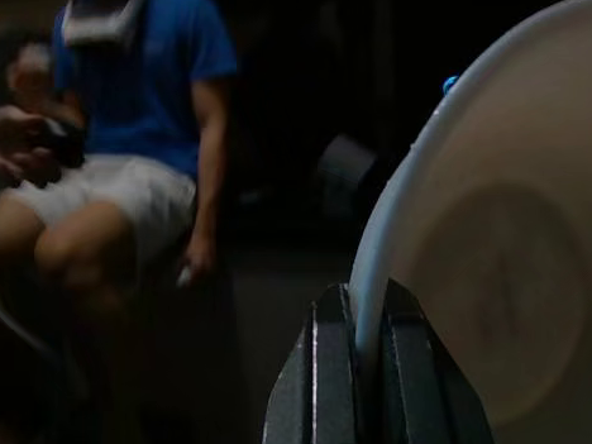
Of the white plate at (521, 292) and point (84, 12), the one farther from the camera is point (84, 12).
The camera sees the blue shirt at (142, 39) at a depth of 41.7in.
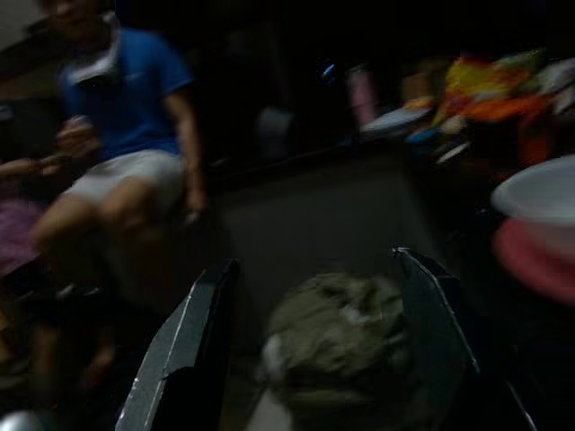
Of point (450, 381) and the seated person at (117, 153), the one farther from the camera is the seated person at (117, 153).
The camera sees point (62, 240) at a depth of 36.0in.
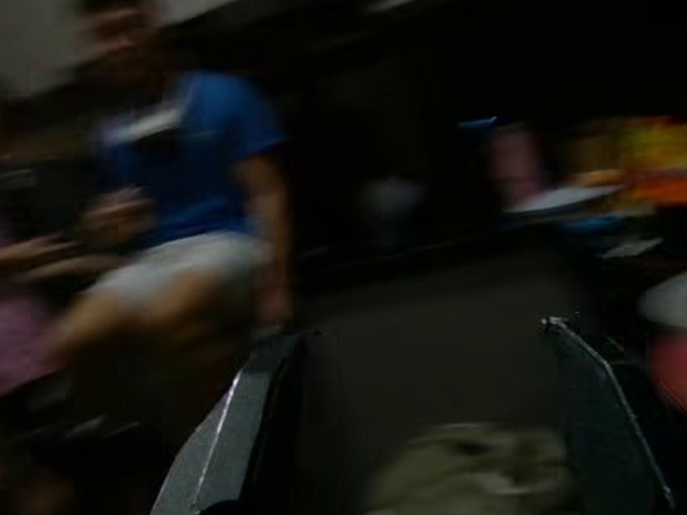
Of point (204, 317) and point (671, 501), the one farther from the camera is point (204, 317).
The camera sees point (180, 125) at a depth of 48.0in.
